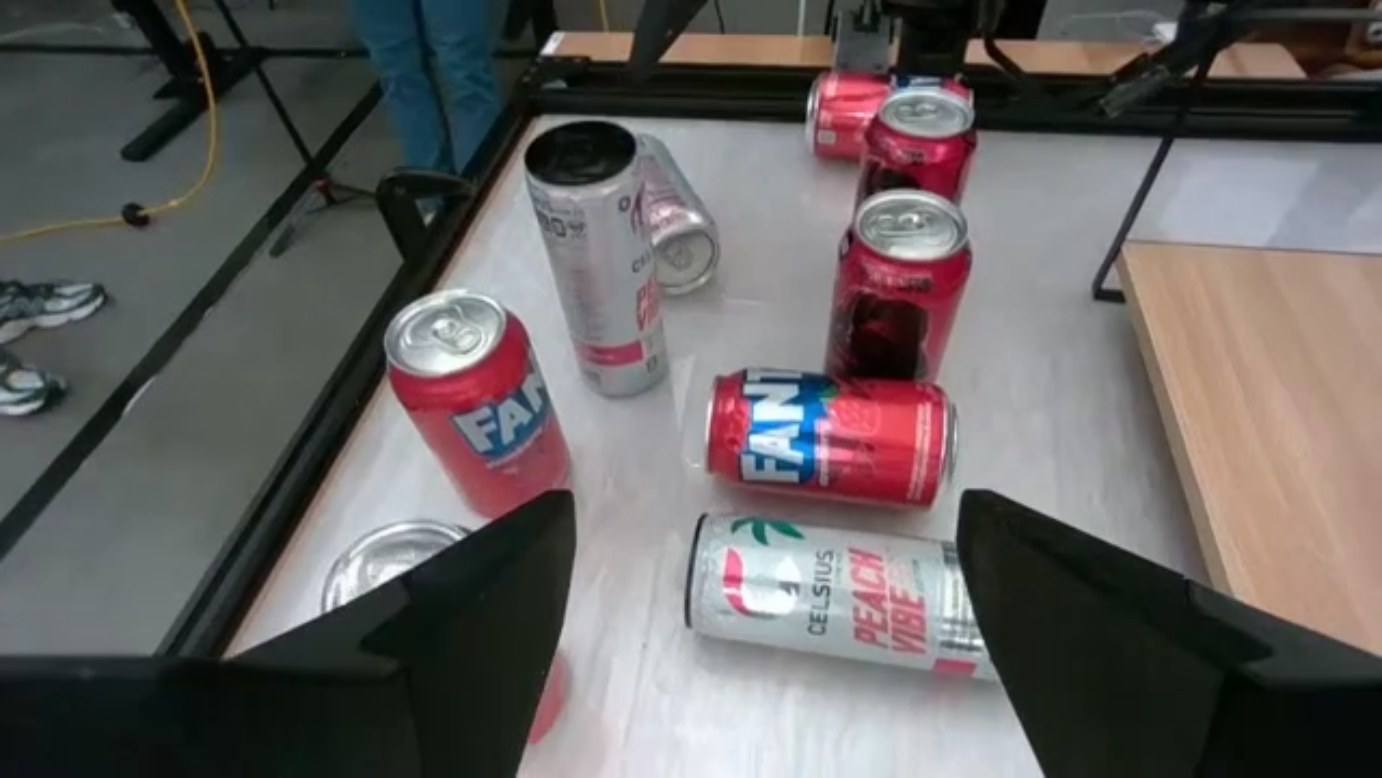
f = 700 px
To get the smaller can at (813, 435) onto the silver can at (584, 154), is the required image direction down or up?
Up
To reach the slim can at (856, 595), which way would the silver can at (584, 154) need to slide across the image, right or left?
Right
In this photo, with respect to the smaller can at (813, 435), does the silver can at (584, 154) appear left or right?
Left
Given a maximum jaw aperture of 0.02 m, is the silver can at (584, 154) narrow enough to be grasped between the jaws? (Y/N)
N
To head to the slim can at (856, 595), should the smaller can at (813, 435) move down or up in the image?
Down
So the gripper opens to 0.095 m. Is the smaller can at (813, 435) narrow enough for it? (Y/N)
Y
